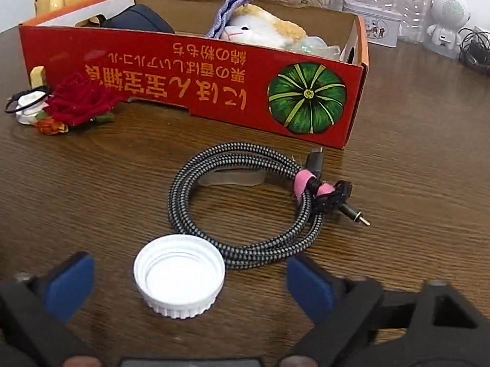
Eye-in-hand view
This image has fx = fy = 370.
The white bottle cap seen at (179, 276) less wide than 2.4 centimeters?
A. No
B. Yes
A
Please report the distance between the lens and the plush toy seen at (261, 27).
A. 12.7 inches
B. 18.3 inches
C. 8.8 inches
A
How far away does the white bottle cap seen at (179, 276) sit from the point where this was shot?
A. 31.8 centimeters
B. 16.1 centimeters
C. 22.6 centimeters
B
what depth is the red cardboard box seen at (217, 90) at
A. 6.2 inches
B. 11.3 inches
B
